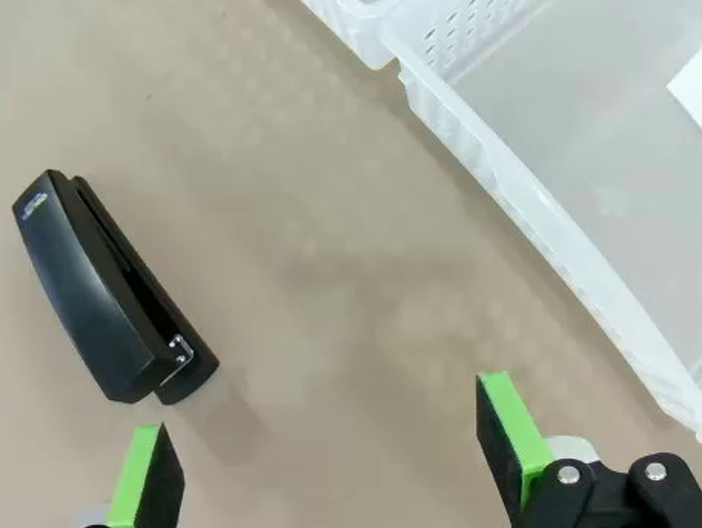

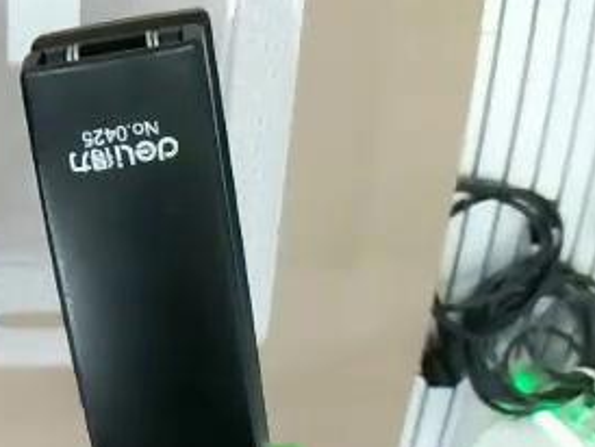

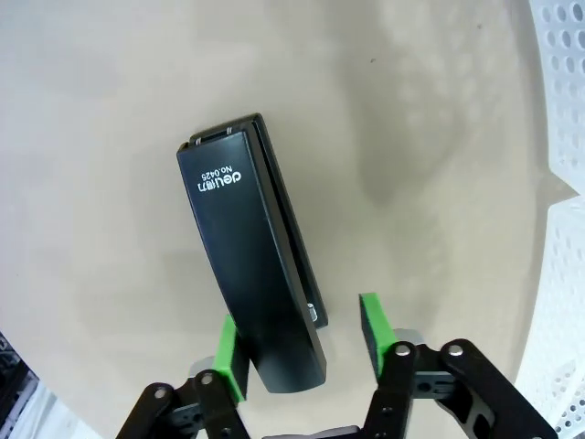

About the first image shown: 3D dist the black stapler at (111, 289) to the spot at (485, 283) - 6.2 inches
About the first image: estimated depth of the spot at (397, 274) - 9.6 inches
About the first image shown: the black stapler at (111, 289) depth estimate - 8.1 inches
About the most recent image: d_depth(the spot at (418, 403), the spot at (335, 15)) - 4.5 inches
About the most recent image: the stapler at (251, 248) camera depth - 4.5 inches
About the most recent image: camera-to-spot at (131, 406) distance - 9.4 inches
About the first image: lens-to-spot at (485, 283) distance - 9.5 inches
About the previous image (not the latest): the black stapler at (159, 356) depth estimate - 4.5 inches
